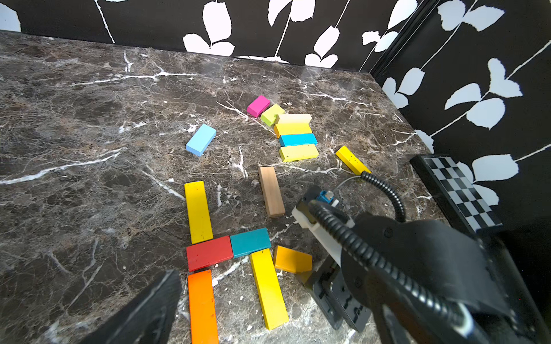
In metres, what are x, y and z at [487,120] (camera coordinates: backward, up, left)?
(-0.556, 0.126, -0.627)

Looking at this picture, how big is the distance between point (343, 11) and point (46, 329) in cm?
85.7

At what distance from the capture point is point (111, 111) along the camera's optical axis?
13.75 inches

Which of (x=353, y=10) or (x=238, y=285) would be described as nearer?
(x=238, y=285)

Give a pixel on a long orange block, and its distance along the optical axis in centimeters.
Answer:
(203, 307), 23.8 centimeters

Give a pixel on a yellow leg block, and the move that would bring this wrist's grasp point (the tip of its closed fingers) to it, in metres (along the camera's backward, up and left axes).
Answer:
(269, 288), offset (-0.176, -0.110, 0.002)

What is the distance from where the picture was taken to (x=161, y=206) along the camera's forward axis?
11.65 inches

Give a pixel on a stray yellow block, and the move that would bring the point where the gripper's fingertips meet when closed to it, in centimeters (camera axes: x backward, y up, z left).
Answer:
(352, 159), offset (-37.0, 6.7, -19.7)

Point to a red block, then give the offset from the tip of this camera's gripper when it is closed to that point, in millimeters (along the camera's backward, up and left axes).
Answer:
[208, 252], offset (-175, -62, 86)

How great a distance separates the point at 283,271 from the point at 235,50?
567 millimetres

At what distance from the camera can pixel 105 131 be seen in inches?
12.91

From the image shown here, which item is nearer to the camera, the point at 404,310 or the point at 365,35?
the point at 404,310

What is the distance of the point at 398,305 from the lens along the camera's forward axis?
7.2 centimetres

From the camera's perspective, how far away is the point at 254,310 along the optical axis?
26.6 cm

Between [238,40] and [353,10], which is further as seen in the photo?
[353,10]

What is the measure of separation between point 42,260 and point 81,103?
24.6 cm

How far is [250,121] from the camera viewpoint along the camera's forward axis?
44.4 cm

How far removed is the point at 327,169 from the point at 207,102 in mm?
305

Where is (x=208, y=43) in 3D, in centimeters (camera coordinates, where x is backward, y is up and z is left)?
(-53.9, 32.3, 17.3)

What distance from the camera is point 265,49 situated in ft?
1.991

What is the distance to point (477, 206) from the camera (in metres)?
0.501

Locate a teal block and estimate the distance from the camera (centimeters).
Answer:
[250, 241], 29.6 centimeters
